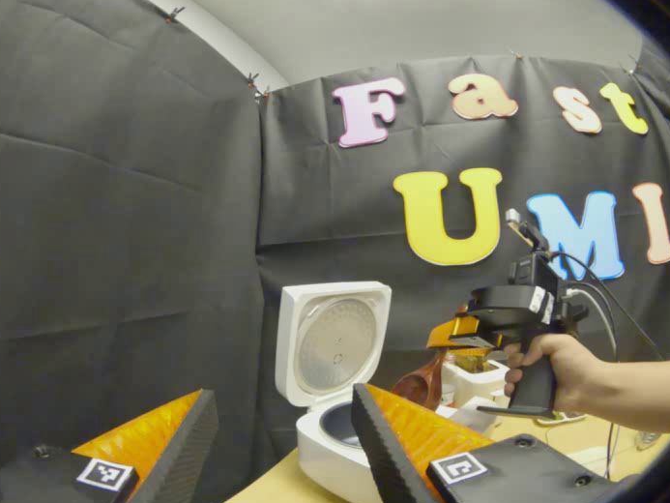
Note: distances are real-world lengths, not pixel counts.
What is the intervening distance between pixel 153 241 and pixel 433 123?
3.321ft

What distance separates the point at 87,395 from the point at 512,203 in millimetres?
1279

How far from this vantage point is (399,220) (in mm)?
976

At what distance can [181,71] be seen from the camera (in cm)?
77.1

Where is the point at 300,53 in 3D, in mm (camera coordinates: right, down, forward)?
(-217, -2035, 2260)

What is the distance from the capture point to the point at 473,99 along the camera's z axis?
37.55 inches

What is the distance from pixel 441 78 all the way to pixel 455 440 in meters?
1.326

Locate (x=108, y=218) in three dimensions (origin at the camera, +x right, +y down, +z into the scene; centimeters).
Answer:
(-49.2, -8.8, 54.4)

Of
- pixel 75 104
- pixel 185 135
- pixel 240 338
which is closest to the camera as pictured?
pixel 75 104

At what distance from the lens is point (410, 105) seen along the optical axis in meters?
1.042

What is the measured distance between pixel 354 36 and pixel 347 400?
2.785 meters

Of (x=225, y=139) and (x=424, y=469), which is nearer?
(x=424, y=469)

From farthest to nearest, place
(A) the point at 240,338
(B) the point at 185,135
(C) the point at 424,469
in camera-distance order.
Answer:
1. (A) the point at 240,338
2. (B) the point at 185,135
3. (C) the point at 424,469

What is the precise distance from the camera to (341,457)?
1.295ft

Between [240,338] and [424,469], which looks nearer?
[424,469]

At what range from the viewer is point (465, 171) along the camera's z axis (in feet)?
3.010

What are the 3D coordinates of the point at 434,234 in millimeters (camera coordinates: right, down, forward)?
(313, -60, 930)

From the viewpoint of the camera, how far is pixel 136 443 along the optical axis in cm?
7.4

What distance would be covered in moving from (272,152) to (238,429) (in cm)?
122.0

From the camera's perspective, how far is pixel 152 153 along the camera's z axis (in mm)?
674

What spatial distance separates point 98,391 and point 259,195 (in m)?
0.953

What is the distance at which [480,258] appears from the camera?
882 mm
